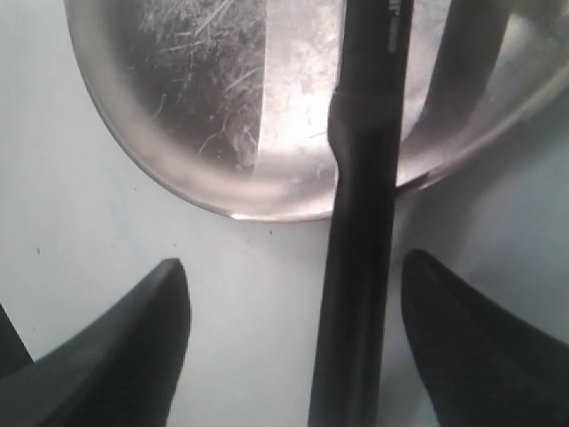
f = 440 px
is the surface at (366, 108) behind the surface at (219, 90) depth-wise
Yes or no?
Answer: no
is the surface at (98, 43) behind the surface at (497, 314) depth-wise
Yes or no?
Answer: yes
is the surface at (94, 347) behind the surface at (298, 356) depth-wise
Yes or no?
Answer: no
